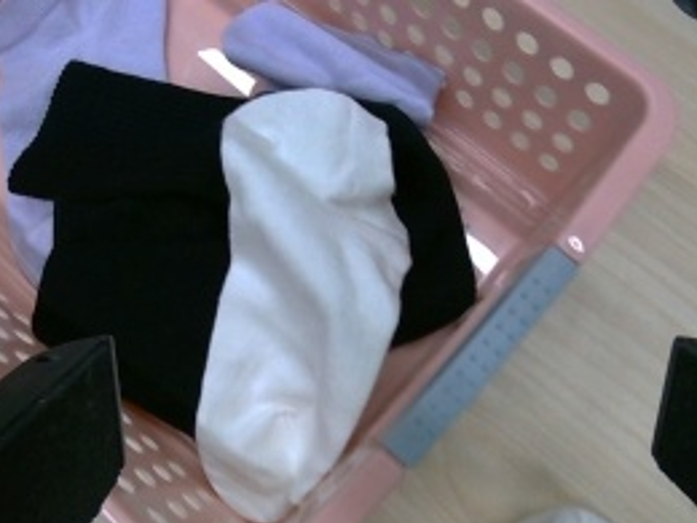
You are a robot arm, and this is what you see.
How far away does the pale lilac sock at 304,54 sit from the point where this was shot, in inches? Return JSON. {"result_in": 9.9}
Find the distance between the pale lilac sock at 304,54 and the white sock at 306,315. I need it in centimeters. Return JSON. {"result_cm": 11.8}
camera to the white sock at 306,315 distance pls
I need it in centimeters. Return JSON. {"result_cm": 21.9}
